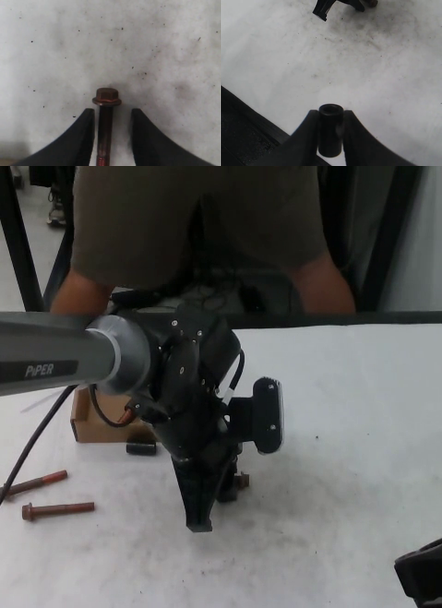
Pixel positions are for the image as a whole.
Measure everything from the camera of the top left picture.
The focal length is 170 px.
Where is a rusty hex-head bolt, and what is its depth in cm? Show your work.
Location: (105, 121)
Edges: (105, 88), (110, 150)
Span in pixels = √((110 − 105)² + (150 − 88)²) = 62 px
Real span ≈ 4.3 cm
Depth = focal length × real span ÷ span in pixels = 170 × 4.3 ÷ 62 = 11.8 cm
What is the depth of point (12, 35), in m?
0.138
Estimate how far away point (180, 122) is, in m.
0.116
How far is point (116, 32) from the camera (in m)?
0.123
